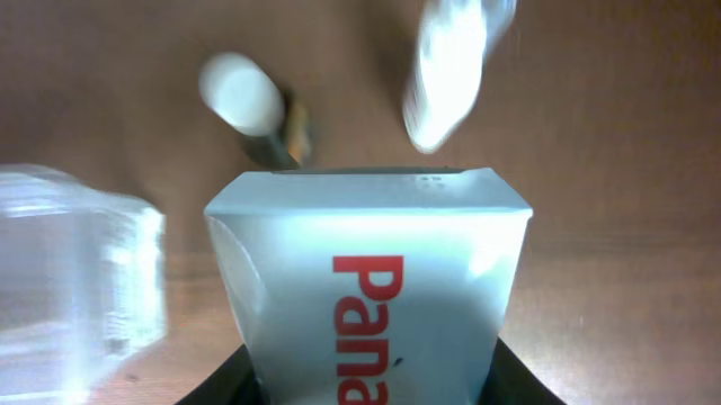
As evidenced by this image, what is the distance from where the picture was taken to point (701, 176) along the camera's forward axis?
0.270 metres

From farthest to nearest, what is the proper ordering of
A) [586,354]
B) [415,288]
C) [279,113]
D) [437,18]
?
1. [586,354]
2. [279,113]
3. [437,18]
4. [415,288]

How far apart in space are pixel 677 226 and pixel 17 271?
508 millimetres

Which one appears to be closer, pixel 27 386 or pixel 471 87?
pixel 471 87

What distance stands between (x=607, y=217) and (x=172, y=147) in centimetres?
33.7

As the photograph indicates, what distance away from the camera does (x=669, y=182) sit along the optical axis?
0.886ft

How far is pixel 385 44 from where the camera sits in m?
0.285

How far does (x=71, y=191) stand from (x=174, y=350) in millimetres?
151

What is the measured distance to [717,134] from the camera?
271 mm

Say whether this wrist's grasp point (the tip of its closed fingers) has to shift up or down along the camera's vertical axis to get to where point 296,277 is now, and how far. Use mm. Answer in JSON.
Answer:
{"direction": "up", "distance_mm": 22}

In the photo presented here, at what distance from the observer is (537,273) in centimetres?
27.0

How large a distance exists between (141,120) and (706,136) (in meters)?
0.434

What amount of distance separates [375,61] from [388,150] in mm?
71

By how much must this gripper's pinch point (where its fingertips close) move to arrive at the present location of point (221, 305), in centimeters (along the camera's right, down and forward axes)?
(-10.4, 4.5, 18.4)

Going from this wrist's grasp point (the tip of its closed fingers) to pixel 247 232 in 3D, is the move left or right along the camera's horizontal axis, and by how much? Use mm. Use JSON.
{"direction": "left", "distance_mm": 17}

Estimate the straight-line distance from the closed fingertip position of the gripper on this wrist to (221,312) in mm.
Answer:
216

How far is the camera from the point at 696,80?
0.899 ft

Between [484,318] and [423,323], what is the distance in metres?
0.011

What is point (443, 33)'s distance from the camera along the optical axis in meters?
0.164

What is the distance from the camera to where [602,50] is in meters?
0.278

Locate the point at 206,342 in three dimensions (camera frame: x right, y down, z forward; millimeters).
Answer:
(-115, 108, 277)

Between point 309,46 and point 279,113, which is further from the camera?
point 309,46

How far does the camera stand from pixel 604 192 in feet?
0.891

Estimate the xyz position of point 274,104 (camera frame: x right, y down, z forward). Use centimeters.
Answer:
(-4.1, -4.8, 18.2)

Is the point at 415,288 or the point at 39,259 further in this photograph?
the point at 39,259

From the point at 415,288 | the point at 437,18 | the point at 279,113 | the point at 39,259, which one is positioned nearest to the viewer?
the point at 415,288

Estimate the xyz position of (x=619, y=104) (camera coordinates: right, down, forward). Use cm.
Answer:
(19.9, -7.4, 27.5)
